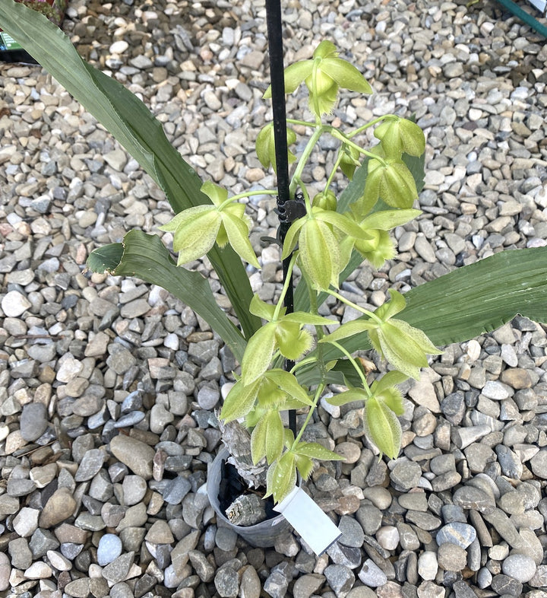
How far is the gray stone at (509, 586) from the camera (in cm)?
101.2
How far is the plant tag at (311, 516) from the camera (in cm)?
79.7
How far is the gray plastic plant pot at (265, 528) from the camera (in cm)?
102.1
